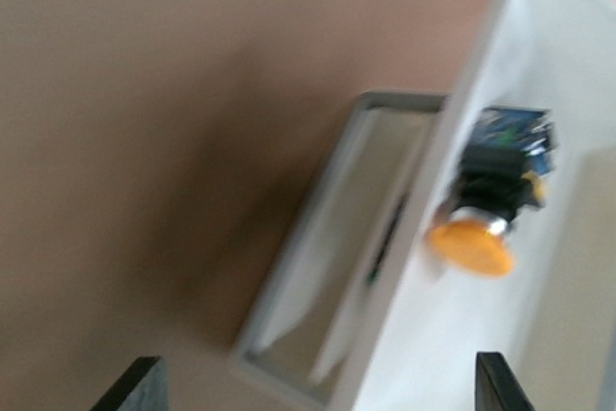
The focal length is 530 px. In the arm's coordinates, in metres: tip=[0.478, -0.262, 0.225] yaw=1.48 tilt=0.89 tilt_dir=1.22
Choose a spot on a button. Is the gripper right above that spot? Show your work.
Button: at (491, 195)
Spot straight below the gripper: (37, 206)
Offset right in the image ≈ 0.137 m
Offset up in the image ≈ 0.016 m
Image right, in the arm's axes = (cos(yaw), sin(yaw)) = (cos(1.48), sin(1.48)) = (0.091, 0.996)
Image up, in the arm's axes = (-sin(yaw), cos(yaw)) = (-0.996, 0.091)
Move = offset right × image right + offset up × image up = 0.137 × (0.091, 0.996) + 0.016 × (-0.996, 0.091) = (-0.003, 0.138) m
Target = tip + move = (0.478, -0.262) + (-0.003, 0.138) = (0.475, -0.124) m
Distance to move = √((-0.003)² + 0.138²) = 0.138 m
Lined up (within 0.02 m)? 0.138 ≥ 0.02, so no
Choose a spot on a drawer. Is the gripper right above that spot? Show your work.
Drawer: at (568, 110)
Spot straight below the gripper: (37, 206)
Offset right in the image ≈ 0.289 m
Offset up in the image ≈ 0.035 m
Image right, in the arm's axes = (cos(yaw), sin(yaw)) = (cos(1.48), sin(1.48)) = (0.091, 0.996)
Image up, in the arm's axes = (-sin(yaw), cos(yaw)) = (-0.996, 0.091)
Move = offset right × image right + offset up × image up = 0.289 × (0.091, 0.996) + 0.035 × (-0.996, 0.091) = (-0.009, 0.291) m
Target = tip + move = (0.478, -0.262) + (-0.009, 0.291) = (0.469, 0.029) m
Distance to move = √((-0.009)² + 0.291²) = 0.291 m
Lined up (within 0.02 m)? 0.291 ≥ 0.02, so no
